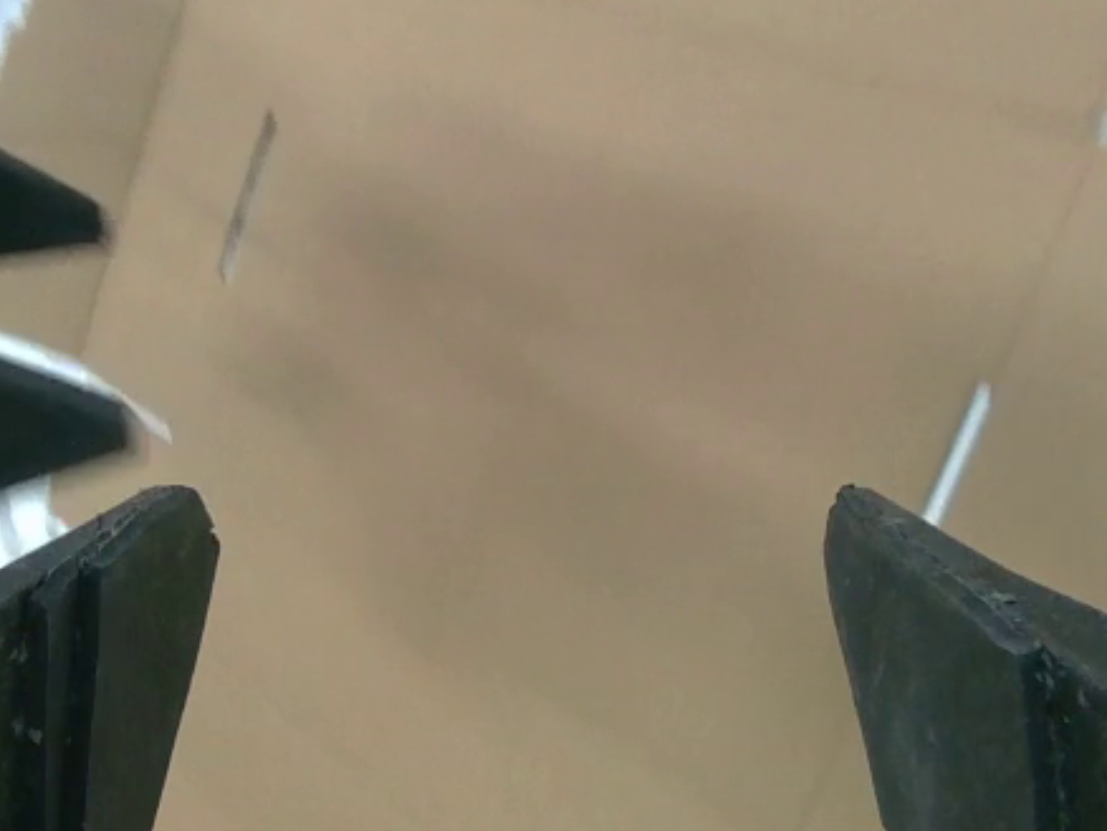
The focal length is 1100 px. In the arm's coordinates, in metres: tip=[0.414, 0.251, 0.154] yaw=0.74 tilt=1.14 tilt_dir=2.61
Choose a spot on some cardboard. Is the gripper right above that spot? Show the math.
Cardboard: pixel (688, 238)
Going straight down, the gripper lands at: (845, 529)
Gap right in the image: about -0.038 m
Gap up in the image: about 0.078 m
Image right, in the arm's axes = (cos(yaw), sin(yaw)) = (cos(0.74), sin(0.74)) = (0.738, 0.674)
Image up, in the arm's axes = (-sin(yaw), cos(yaw)) = (-0.674, 0.738)
Move = gap right * image right + gap up * image up = -0.038 * (0.738, 0.674) + 0.078 * (-0.674, 0.738) = (-0.081, 0.032) m
Target = tip + move = (0.414, 0.251) + (-0.081, 0.032) = (0.333, 0.283) m
Distance to move = sqrt((-0.081)^2 + 0.032^2) = 0.087 m
Lined up (within 0.02 m)? 0.087 >= 0.02, so no
